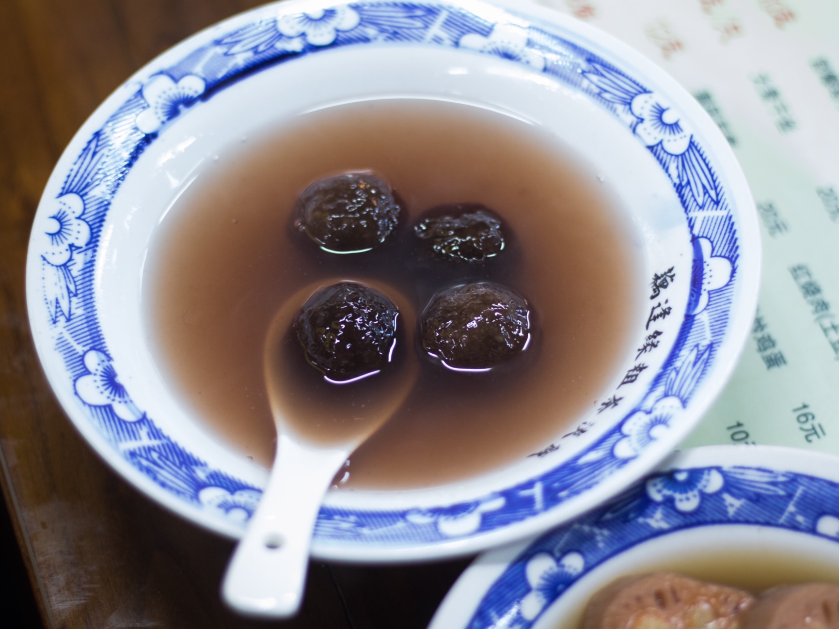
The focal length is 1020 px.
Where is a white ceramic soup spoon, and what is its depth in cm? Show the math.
Location: (307, 458)
Opposite edges: (250, 614), (368, 282)
Span in pixels = sqrt((368 - 250)^2 + (614 - 282)^2) = 352 px
Real span ≈ 9.8 cm
Distance from the camera = focal length * real span / span in pixels = 1020 * 9.8 / 352 = 28.4 cm
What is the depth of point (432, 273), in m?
0.329
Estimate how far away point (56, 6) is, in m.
0.407
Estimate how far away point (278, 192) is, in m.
0.348
